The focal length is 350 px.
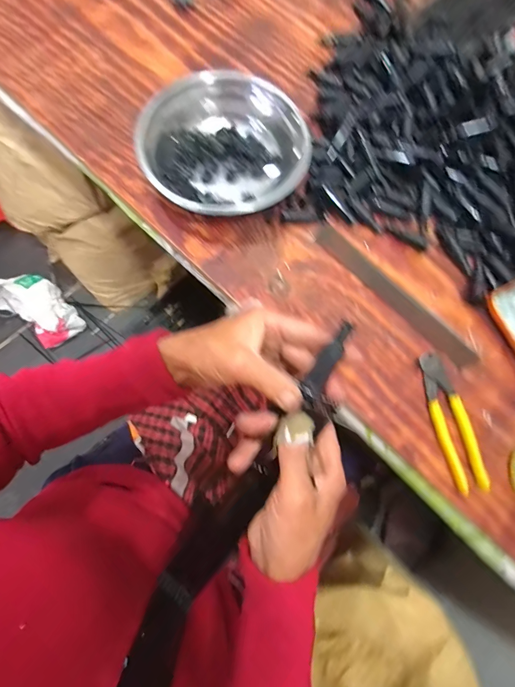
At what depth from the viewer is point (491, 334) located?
470 mm

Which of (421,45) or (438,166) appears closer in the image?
(438,166)

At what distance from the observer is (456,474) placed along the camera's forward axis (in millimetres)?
416

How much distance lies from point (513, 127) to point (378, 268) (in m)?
0.28

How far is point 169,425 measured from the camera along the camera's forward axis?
549 mm

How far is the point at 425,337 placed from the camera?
0.47 meters

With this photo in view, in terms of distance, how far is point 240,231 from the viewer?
494 mm

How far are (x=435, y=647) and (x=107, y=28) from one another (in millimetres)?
1139

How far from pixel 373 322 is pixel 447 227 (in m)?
0.19

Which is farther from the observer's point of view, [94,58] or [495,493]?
[94,58]

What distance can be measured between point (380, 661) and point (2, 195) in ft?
4.30

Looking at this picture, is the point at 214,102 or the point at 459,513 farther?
the point at 214,102

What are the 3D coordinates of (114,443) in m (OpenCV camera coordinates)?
(-0.225, 0.158, 0.554)

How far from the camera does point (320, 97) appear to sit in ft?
1.88

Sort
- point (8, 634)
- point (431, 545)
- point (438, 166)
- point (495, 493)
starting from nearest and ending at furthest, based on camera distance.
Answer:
point (8, 634)
point (495, 493)
point (438, 166)
point (431, 545)

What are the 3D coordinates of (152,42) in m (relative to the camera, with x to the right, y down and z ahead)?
(-0.182, -0.520, 0.609)

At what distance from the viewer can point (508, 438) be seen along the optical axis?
0.44 metres

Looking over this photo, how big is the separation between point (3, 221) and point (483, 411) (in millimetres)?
1486

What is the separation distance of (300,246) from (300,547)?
37.3 centimetres

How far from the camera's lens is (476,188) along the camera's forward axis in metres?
0.51

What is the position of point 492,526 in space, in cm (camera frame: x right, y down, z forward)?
(27.7, 21.5, 41.5)

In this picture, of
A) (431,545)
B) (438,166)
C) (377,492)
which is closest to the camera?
(438,166)

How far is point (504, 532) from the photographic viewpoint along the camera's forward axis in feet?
1.35
